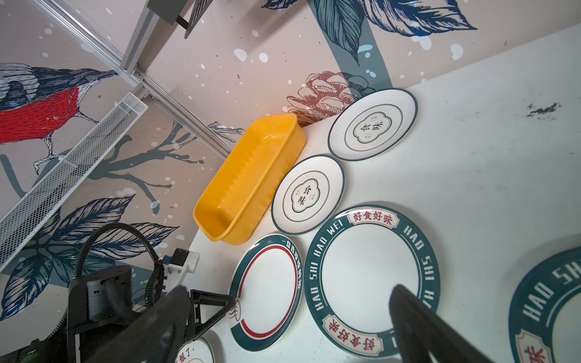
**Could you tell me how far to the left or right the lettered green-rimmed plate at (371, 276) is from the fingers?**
113 millimetres right.

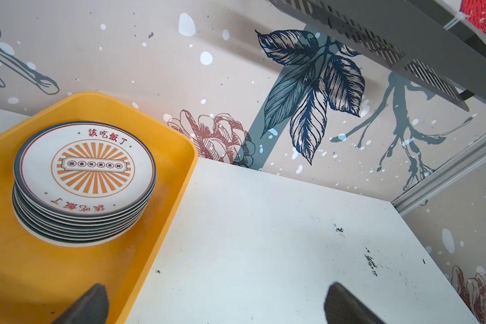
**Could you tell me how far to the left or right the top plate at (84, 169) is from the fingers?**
191 millimetres left.

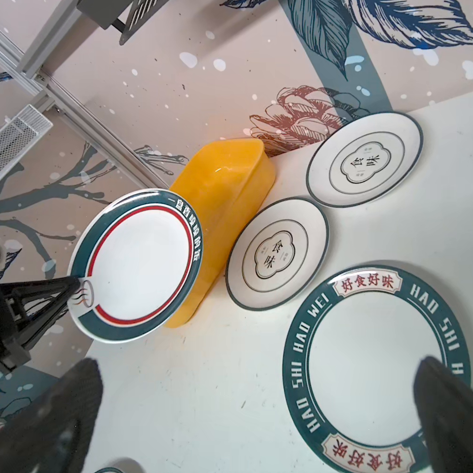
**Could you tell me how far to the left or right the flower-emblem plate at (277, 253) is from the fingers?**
34 millimetres right.

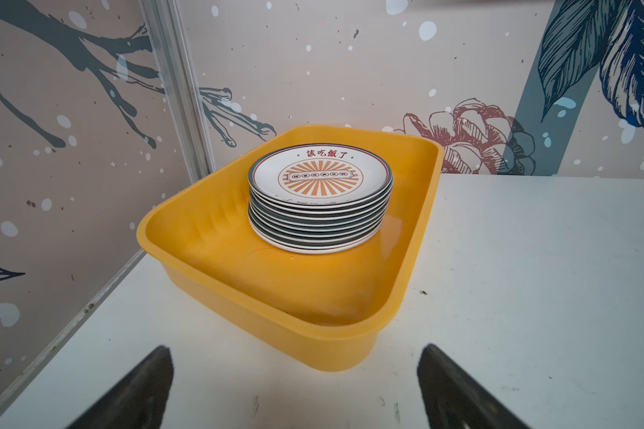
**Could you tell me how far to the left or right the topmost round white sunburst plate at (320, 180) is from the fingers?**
38 millimetres right.

